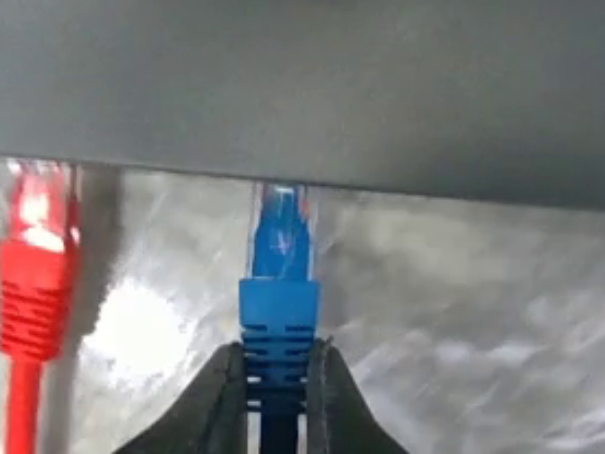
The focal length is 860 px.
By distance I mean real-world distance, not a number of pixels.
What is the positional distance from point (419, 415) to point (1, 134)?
0.092 metres

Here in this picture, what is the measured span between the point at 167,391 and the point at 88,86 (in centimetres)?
6.8

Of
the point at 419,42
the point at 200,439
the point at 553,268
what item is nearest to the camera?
the point at 200,439

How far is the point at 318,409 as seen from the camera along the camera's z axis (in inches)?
4.31

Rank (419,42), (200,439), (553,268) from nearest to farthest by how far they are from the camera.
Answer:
(200,439)
(419,42)
(553,268)

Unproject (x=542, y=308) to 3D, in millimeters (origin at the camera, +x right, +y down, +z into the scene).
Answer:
(46, 15, 163)

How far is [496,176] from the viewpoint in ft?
0.419

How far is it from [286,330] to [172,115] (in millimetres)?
39

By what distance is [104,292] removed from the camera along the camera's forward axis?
0.170 meters

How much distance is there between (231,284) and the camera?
0.551 feet

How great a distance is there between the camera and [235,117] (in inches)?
5.05

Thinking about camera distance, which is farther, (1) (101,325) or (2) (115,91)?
(1) (101,325)

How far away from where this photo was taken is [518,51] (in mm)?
124

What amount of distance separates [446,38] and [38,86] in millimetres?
61

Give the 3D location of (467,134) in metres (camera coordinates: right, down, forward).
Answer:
(0.024, -0.013, 0.126)

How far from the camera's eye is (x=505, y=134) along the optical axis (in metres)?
0.126

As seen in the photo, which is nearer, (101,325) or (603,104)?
(603,104)

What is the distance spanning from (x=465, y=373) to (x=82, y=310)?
76 mm

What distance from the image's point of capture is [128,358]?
17.1cm

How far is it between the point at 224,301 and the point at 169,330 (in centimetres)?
1.2

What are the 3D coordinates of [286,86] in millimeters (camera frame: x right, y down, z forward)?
(-2, -20, 127)

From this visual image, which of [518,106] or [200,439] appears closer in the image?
[200,439]

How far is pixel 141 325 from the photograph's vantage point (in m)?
0.170
